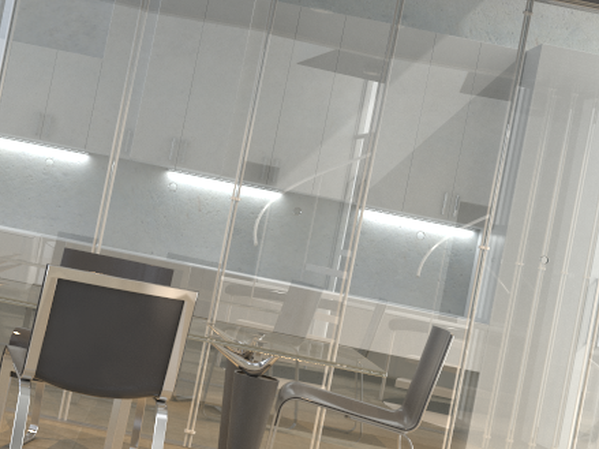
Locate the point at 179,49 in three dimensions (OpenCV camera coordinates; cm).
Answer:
(-63, -92, 635)

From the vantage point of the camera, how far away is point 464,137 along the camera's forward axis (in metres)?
6.49

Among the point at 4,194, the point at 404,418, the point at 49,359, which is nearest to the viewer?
the point at 49,359

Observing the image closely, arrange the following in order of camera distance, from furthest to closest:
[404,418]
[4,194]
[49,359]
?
[4,194], [404,418], [49,359]

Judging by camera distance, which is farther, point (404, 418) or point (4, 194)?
point (4, 194)

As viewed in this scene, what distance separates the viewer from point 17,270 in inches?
246

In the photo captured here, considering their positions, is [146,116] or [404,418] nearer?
[404,418]

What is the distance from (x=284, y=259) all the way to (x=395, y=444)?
3.69 ft

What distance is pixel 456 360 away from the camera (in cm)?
647

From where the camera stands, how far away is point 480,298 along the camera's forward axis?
21.3 ft

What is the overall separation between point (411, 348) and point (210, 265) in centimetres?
114

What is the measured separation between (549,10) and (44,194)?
2.84 metres

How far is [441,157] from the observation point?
6479 mm

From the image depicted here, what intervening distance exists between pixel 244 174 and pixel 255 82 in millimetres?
484

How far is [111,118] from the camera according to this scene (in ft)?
20.7

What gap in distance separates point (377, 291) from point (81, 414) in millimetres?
1687

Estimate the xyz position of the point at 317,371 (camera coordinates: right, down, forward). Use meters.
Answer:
(0.09, 0.78, 6.44)

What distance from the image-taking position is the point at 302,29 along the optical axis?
252 inches

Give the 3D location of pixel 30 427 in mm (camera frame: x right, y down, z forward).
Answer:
(-1284, 972, 5719)

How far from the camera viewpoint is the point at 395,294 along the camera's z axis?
255 inches

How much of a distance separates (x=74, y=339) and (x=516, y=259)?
3.08 m

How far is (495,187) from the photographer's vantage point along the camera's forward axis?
649 centimetres
